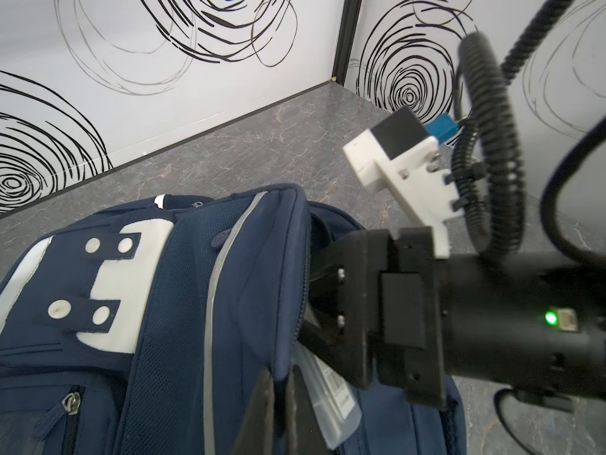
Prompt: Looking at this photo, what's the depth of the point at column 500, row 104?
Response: 9.2 cm

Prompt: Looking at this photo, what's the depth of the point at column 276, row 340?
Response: 9.2 cm

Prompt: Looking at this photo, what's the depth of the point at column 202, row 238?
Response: 21.8 cm

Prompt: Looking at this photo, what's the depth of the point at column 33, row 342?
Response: 19.6 cm

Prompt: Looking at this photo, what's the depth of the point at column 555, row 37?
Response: 44.5 cm

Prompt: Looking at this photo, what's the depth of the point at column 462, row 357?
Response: 11.4 cm

